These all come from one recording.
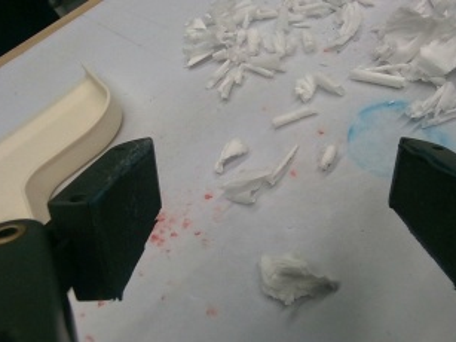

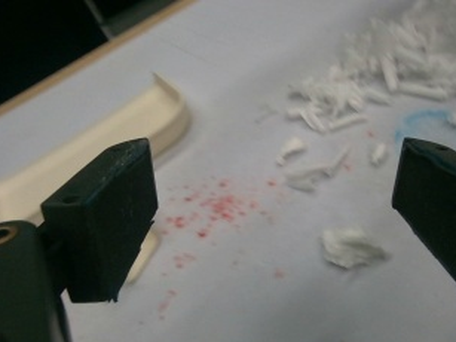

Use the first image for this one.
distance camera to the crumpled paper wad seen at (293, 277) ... 130 millimetres
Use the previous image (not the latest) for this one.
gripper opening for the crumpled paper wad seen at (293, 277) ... 18 millimetres
